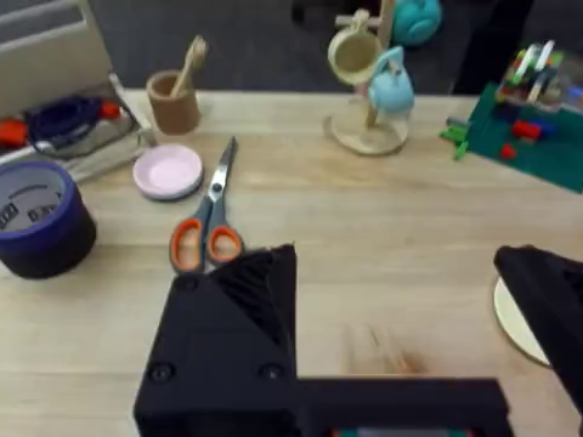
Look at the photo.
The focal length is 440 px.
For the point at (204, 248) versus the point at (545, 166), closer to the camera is the point at (204, 248).
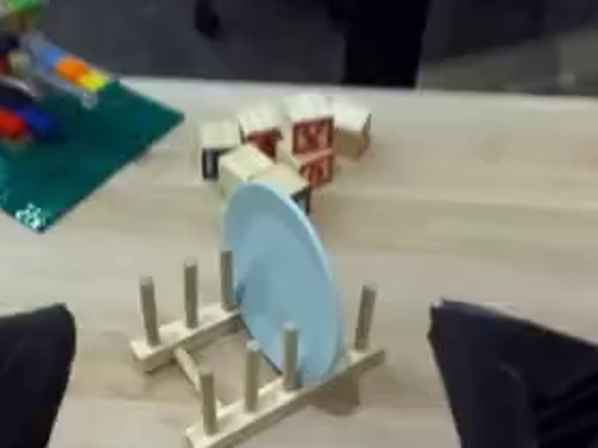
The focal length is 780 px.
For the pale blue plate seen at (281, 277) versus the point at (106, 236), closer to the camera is the pale blue plate seen at (281, 277).
